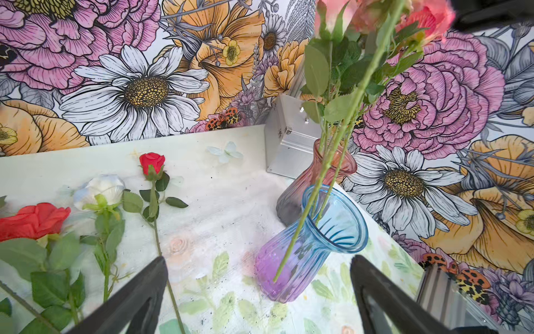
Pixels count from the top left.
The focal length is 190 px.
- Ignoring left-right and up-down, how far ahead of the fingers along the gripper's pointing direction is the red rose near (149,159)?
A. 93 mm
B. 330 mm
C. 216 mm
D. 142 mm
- B
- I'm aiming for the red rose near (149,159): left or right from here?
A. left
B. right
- A
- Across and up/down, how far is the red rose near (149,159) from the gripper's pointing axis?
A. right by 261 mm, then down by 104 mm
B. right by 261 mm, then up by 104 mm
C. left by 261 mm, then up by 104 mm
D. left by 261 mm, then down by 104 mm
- D
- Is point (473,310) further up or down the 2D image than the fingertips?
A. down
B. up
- A
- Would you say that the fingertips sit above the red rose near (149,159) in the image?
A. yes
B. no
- B
